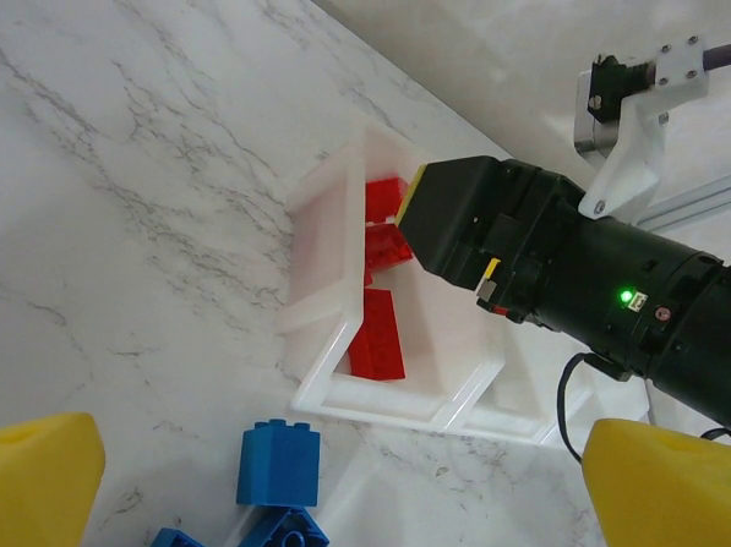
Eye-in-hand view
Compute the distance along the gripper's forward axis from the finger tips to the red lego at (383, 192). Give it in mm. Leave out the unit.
240

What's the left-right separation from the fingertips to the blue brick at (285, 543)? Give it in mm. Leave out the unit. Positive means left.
30

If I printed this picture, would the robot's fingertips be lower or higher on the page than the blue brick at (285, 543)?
higher

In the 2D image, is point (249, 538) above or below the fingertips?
below

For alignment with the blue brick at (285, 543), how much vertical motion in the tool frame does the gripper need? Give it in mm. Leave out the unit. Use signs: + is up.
-166

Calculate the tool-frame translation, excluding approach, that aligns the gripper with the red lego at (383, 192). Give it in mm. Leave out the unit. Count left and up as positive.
[-25, -27]

